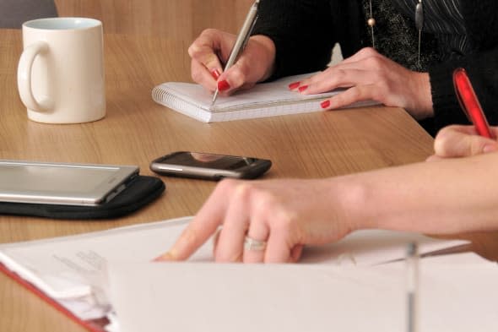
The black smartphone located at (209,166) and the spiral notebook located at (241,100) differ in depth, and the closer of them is the black smartphone.
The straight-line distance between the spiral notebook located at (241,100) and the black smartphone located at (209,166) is 0.7ft.
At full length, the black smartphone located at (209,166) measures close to 0.3ft.
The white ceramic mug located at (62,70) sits 4.2ft from the camera.
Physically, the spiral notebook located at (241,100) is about 0.7ft in length.
